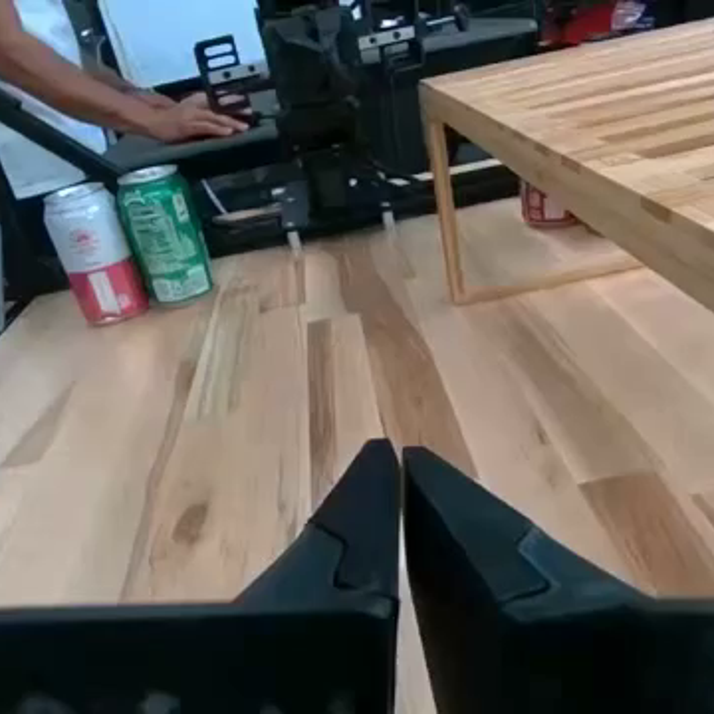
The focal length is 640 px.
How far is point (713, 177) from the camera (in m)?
0.164
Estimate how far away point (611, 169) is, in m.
0.186
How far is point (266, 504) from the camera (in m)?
0.347
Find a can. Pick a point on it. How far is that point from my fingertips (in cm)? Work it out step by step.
Where the fingertips would meet: pixel (414, 465), depth ≈ 10.9 cm
Can: pixel (82, 219), depth ≈ 56.8 cm
Ahead = object depth − fingertip depth = 56.8 − 10.9 = 45.9 cm
Right of the fingertips ≈ -25.0 cm
Down from the fingertips ≈ -14.0 cm
Straight-line distance = √(ahead² + right² + down²) = √(45.9² + (-25.0)² + (-14.0)²) = 54.1 cm
